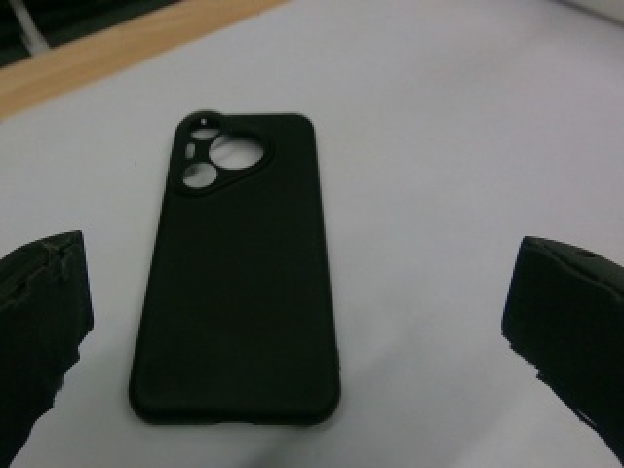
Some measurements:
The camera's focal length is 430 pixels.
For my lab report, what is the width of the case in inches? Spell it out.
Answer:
three inches
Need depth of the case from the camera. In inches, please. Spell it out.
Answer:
seven inches
